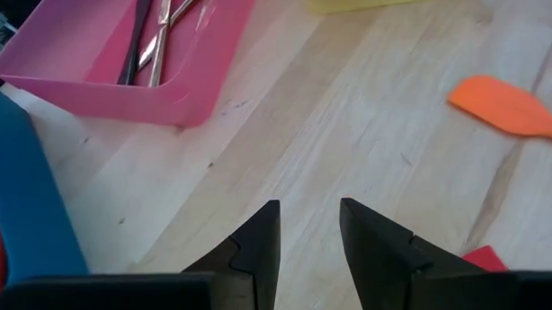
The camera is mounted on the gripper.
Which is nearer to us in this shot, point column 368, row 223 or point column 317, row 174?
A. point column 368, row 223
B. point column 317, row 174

A. point column 368, row 223

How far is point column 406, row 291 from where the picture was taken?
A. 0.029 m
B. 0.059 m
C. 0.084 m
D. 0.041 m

B. 0.059 m

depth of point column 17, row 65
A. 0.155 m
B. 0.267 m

B. 0.267 m

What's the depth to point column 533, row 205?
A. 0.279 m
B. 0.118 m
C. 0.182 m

C. 0.182 m

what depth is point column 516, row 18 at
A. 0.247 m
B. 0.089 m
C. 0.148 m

A. 0.247 m

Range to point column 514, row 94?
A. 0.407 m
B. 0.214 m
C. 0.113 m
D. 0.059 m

B. 0.214 m

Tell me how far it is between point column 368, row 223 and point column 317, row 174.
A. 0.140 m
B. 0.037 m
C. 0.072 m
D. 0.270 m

A. 0.140 m

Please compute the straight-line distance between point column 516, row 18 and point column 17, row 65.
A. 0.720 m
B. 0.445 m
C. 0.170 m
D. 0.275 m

B. 0.445 m

